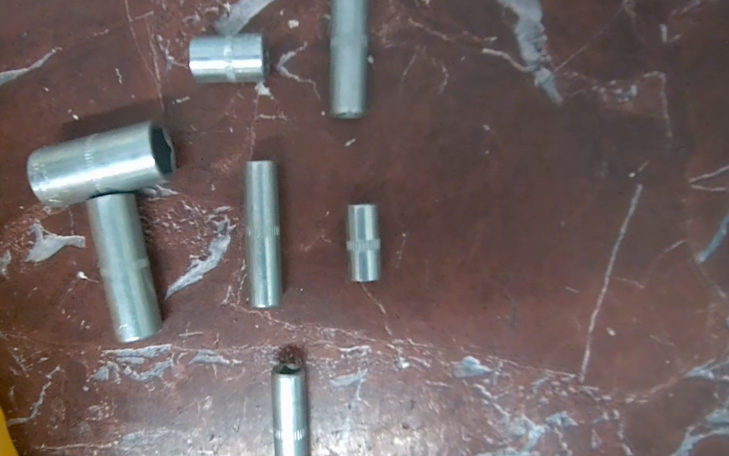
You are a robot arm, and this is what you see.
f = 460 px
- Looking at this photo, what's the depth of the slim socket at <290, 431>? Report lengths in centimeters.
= 15.7
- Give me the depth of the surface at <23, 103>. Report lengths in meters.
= 0.157
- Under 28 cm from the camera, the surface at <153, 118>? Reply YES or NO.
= YES
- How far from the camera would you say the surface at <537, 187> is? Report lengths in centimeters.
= 16.2
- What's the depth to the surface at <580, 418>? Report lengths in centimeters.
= 16.8
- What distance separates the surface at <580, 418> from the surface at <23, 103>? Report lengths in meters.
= 0.225
